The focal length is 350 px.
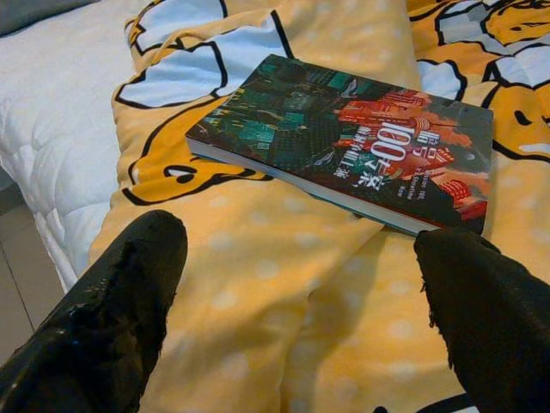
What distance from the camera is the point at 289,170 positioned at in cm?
22.0

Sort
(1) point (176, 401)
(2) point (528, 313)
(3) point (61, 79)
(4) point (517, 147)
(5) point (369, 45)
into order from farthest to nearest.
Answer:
(3) point (61, 79) → (5) point (369, 45) → (4) point (517, 147) → (1) point (176, 401) → (2) point (528, 313)

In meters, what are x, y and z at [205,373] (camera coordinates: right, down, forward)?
(-0.030, 0.073, 0.149)

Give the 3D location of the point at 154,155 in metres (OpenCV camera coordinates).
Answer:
(-0.097, -0.039, 0.277)

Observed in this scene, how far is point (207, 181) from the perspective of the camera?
0.21m

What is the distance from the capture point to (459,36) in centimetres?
39.8

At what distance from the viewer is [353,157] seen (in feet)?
0.75

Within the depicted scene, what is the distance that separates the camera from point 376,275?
19.4 centimetres

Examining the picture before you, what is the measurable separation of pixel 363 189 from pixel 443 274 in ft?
0.41

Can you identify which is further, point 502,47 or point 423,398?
point 502,47

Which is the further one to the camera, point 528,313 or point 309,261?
point 309,261

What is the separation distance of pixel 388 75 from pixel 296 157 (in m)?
0.14

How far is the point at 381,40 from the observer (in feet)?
1.04

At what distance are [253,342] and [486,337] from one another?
10.8cm

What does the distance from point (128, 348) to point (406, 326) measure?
14.6 centimetres

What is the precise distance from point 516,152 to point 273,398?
0.23 m

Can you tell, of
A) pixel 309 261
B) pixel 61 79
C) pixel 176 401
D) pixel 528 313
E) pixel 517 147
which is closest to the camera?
pixel 528 313

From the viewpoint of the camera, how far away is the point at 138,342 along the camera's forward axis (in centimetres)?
7.1

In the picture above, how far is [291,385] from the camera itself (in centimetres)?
16.2

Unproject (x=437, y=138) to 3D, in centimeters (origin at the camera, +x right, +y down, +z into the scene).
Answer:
(11.4, -4.6, 24.6)

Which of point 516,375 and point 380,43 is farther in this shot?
point 380,43

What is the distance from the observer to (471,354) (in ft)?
0.25

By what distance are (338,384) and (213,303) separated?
0.228ft
